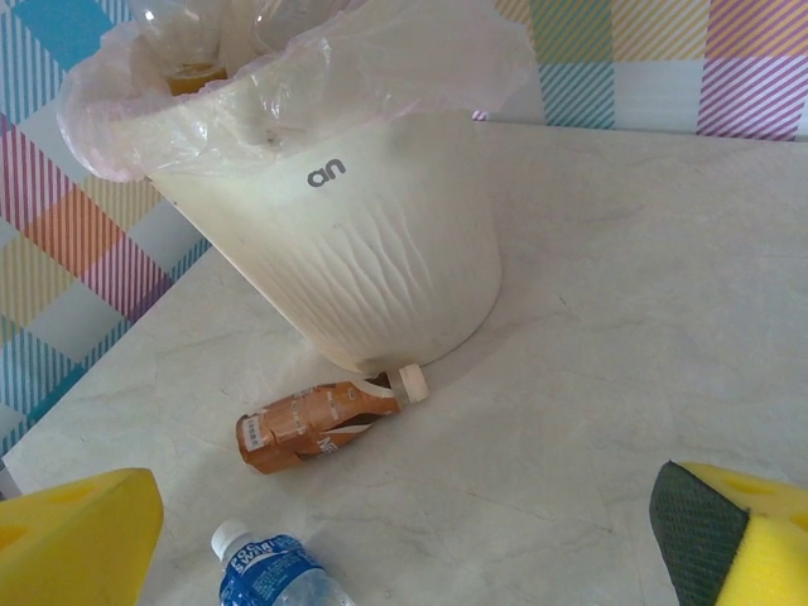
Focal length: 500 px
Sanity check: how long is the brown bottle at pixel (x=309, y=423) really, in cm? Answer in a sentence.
Physically, the brown bottle at pixel (x=309, y=423) is about 16.1 cm in length.
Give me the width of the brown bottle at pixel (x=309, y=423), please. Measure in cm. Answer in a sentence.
The true width of the brown bottle at pixel (x=309, y=423) is 5.3 cm.
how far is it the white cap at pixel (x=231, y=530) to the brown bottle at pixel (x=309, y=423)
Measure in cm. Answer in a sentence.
The white cap at pixel (x=231, y=530) and the brown bottle at pixel (x=309, y=423) sit about 9.8 cm from each other.
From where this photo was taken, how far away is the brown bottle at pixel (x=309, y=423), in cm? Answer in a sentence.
From the viewpoint of this photo, the brown bottle at pixel (x=309, y=423) is 40.4 cm away.
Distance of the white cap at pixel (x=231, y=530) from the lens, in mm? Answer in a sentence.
The range from the camera to the white cap at pixel (x=231, y=530) is 378 mm.
